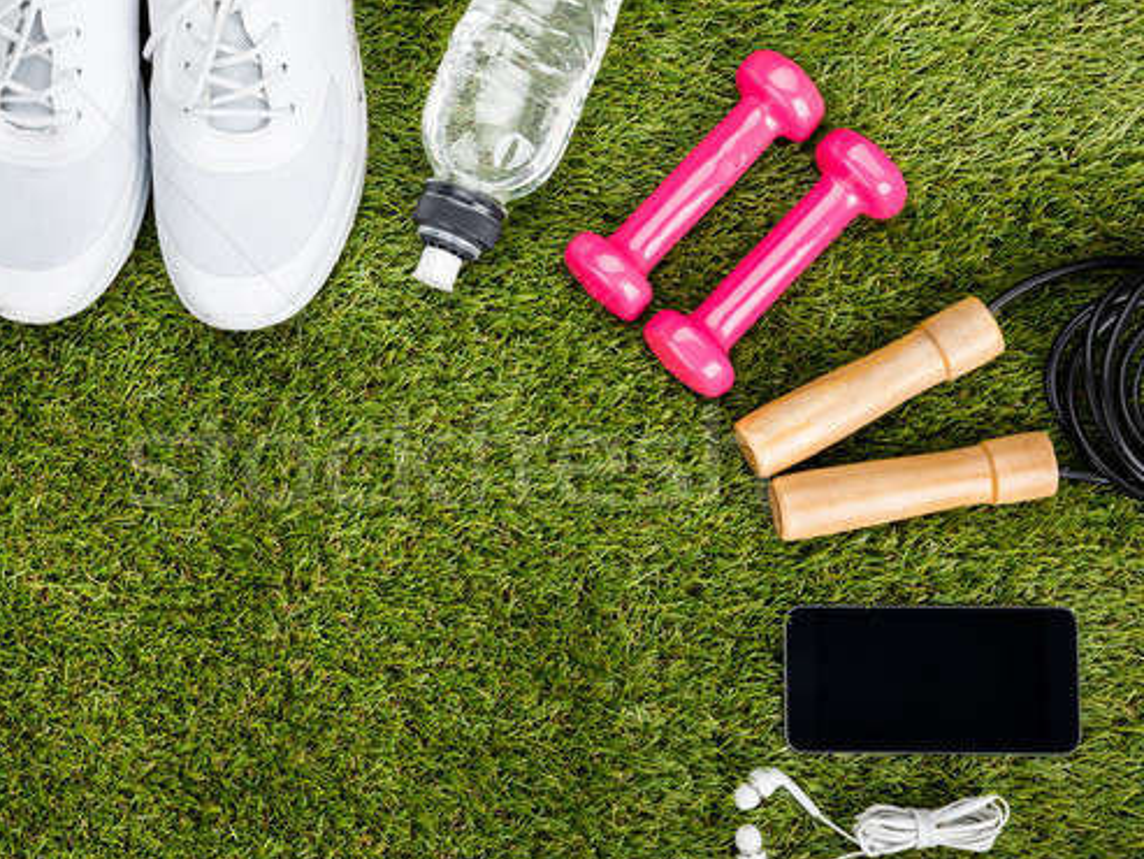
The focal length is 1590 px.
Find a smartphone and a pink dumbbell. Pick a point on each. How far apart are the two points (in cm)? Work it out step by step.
Smartphone: at (933, 681), depth ≈ 76.4 cm
Pink dumbbell: at (697, 184), depth ≈ 75.4 cm
Offset in the image plane ≈ 26.4 cm
Depth offset = 76.4 - 75.4 = 1.0 cm
Straight-line distance = √(offset in the image plane² + depth offset²) = √(26.4² + 1.0²) = 26.4 cm
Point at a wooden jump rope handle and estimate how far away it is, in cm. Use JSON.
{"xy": [913, 486], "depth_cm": 74.9}
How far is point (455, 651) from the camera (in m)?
0.795
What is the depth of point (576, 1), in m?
0.800
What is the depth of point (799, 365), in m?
0.788
